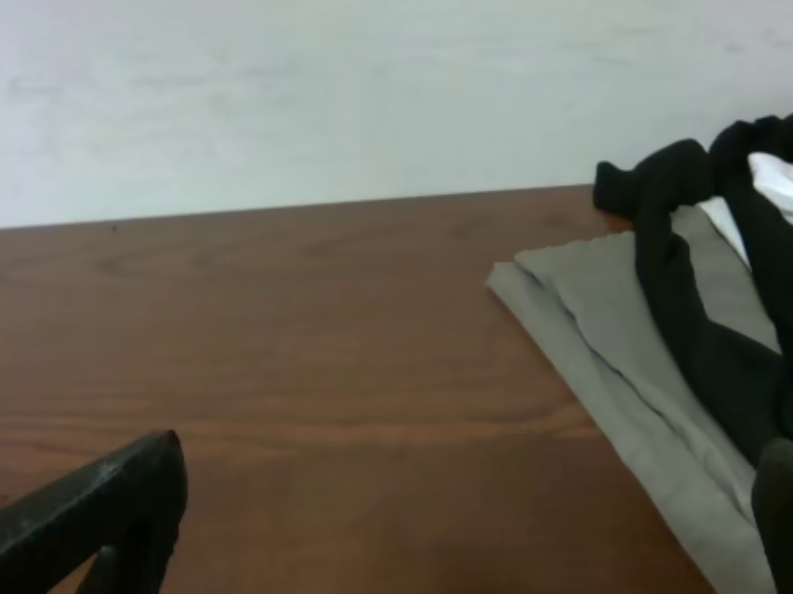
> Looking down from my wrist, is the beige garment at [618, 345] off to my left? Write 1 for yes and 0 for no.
0
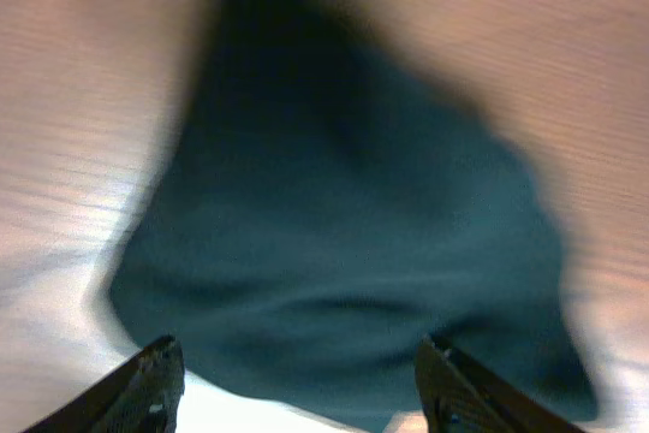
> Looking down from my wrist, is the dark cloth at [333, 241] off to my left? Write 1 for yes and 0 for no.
0
